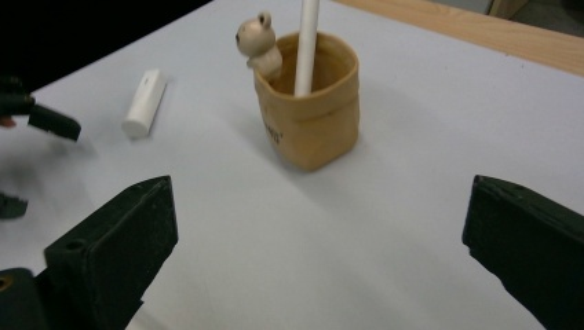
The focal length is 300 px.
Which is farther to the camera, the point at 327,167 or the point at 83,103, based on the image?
the point at 83,103

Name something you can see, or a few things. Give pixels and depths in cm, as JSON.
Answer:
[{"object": "white stick", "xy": [307, 46], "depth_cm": 21.2}]

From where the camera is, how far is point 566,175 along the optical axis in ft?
0.67

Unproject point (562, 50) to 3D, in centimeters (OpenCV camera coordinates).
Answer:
(28.1, -11.9, 30.9)

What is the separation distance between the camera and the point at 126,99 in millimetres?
348

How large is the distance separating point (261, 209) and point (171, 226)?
0.460 feet

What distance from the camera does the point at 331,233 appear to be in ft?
0.68

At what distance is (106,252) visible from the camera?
61mm

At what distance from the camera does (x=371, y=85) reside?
29.1 cm

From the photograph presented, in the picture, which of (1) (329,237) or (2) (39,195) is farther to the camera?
(2) (39,195)

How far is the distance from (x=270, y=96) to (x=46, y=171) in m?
0.26

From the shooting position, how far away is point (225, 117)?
29.8cm

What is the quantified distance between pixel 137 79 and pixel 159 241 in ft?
1.17

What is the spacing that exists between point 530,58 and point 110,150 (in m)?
0.44

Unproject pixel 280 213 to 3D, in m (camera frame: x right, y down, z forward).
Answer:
(-0.008, 0.036, 0.222)

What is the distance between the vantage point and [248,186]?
24.1 cm

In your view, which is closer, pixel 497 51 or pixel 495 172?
pixel 495 172

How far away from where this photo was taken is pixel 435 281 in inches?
6.95
